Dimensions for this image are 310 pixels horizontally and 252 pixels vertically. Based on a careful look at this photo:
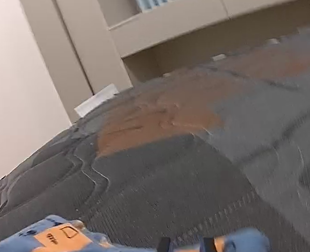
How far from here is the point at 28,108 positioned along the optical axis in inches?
76.57

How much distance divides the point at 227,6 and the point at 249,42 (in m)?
0.41

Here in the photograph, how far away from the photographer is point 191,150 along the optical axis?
18.20 inches

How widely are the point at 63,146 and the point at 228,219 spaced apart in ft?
2.14

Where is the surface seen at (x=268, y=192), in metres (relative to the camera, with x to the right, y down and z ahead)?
(0.101, 0.058, 0.278)

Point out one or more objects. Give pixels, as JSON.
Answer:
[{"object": "pants", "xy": [56, 250]}]

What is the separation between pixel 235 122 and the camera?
49.3cm

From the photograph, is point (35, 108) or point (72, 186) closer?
point (72, 186)

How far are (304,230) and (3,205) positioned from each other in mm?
552

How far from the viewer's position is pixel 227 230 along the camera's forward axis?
25.3cm

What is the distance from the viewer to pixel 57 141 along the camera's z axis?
98.4cm

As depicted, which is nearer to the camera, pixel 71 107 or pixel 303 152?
pixel 303 152

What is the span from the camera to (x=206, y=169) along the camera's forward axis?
1.235ft

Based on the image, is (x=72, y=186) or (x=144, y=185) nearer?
(x=144, y=185)

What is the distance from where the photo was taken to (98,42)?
78.32 inches

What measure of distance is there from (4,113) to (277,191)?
1815 mm

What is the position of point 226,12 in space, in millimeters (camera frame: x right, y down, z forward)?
(374, -627, 1699)

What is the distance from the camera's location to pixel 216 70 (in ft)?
3.36
